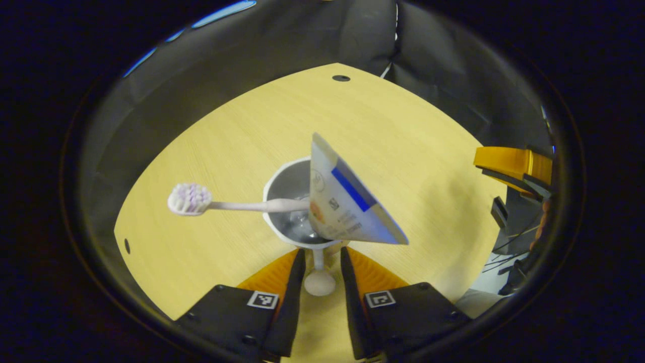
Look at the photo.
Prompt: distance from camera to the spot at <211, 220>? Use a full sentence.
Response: The distance between the camera and the spot at <211, 220> comes out to 20.1 cm.

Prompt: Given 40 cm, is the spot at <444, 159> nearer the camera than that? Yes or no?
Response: Yes

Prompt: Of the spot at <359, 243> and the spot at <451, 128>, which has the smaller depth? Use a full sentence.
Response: Of the two, the spot at <359, 243> and the spot at <451, 128>, the one nearest the camera is the spot at <359, 243>.

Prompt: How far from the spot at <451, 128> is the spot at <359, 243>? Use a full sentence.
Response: A string stretched from the spot at <359, 243> to the spot at <451, 128> would measure 42.1 cm.

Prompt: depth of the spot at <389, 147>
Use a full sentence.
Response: The depth at the spot at <389, 147> is 26.9 cm.

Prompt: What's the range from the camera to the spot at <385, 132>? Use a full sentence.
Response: The range from the camera to the spot at <385, 132> is 28.6 cm.

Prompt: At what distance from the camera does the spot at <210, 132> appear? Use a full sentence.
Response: The distance from the camera to the spot at <210, 132> is 28.7 cm.

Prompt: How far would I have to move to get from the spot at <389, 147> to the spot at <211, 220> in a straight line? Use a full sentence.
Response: A string stretched from the spot at <389, 147> to the spot at <211, 220> would measure 33.7 cm.

